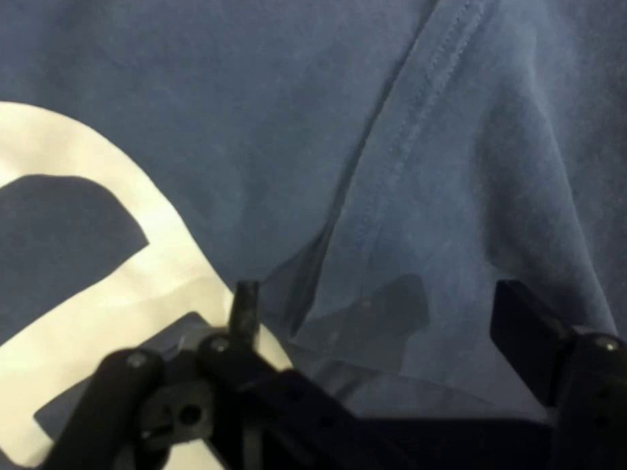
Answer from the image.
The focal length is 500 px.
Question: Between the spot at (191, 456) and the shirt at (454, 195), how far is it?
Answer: 0.146 meters

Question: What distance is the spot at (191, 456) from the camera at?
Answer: 0.197 meters

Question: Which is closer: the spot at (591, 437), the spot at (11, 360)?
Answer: The spot at (591, 437)

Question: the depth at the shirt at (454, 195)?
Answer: 0.191 meters

